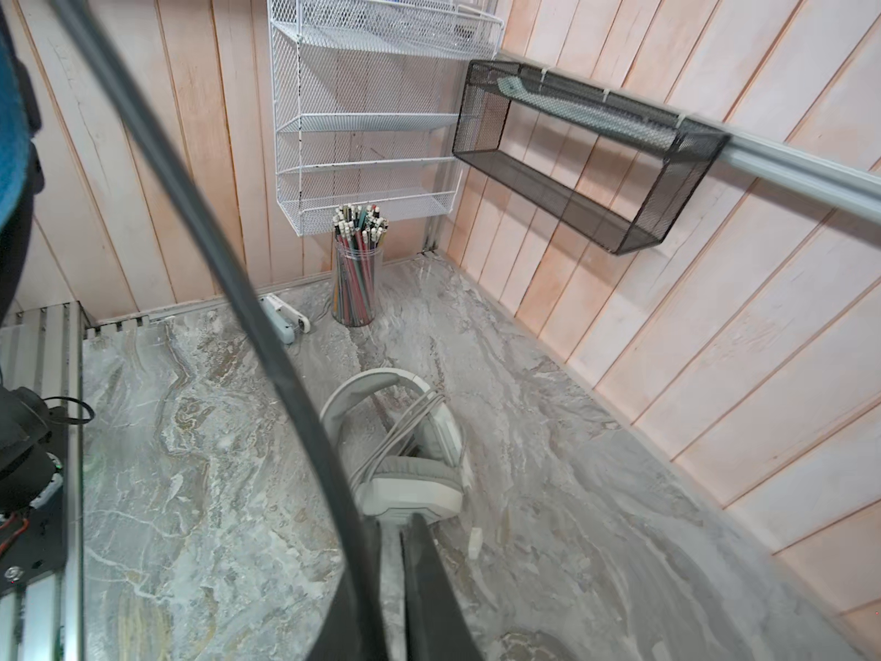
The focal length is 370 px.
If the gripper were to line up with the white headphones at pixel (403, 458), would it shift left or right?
right
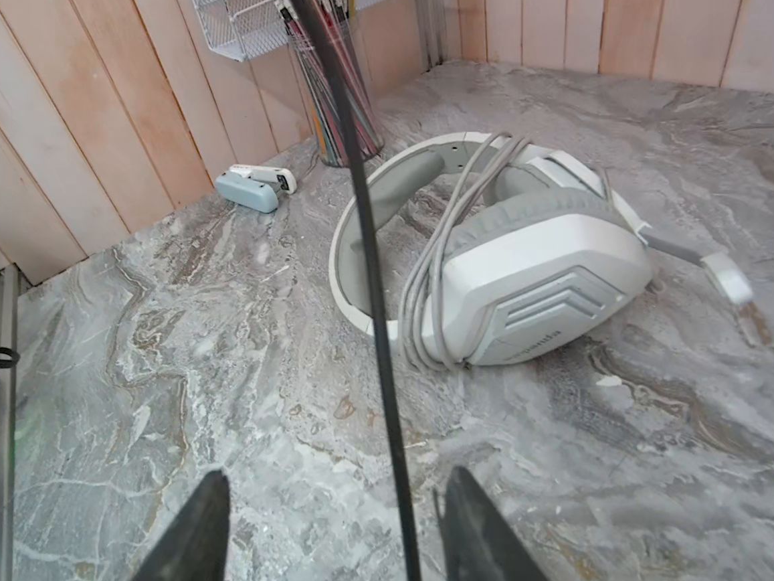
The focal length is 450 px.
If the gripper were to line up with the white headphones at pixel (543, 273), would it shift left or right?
right
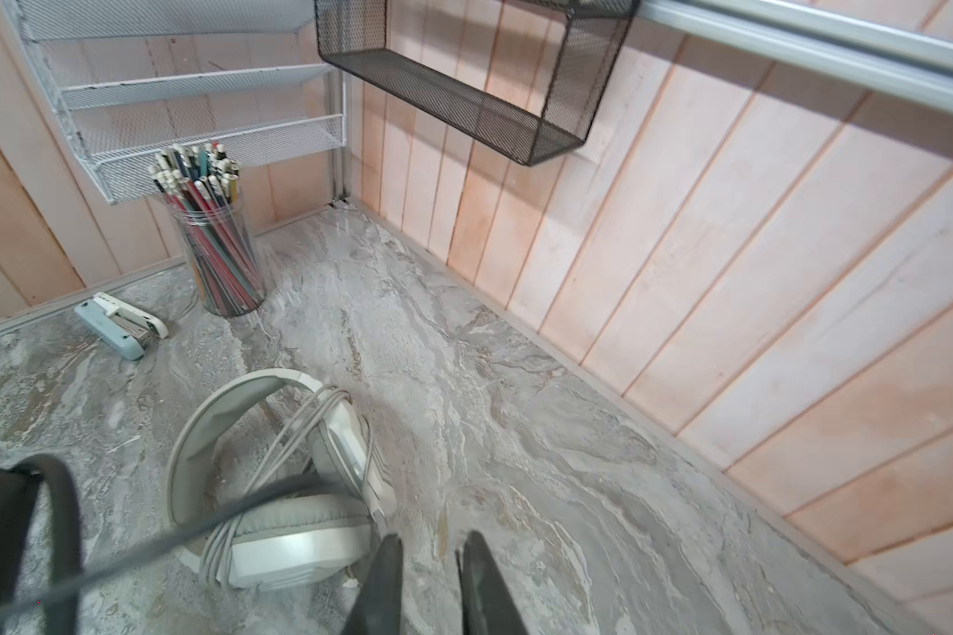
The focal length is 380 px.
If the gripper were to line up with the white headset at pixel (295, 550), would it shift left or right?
left
